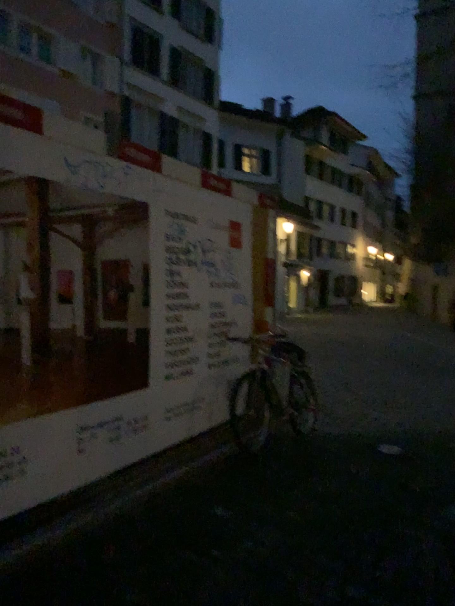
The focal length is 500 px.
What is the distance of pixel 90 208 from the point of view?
3055 mm

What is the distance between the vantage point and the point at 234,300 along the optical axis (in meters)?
4.48

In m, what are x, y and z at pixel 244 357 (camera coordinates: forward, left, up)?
(4.63, -0.16, -0.56)

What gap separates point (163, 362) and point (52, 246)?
1.28 meters

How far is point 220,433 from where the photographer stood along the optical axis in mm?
4371

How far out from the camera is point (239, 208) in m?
4.48

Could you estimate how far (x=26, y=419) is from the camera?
2631mm

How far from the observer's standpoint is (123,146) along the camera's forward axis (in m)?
3.37

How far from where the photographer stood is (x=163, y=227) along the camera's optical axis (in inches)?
144

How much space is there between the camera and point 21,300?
2.57 meters

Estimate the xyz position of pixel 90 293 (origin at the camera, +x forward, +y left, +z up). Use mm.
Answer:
(3006, 817, 17)

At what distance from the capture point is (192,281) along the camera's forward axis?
13.1 feet

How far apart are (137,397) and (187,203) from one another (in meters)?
1.51

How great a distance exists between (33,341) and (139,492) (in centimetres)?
122

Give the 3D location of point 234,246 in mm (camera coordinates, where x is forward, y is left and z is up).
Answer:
(4453, -72, 445)

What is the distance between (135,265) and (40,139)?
0.98m
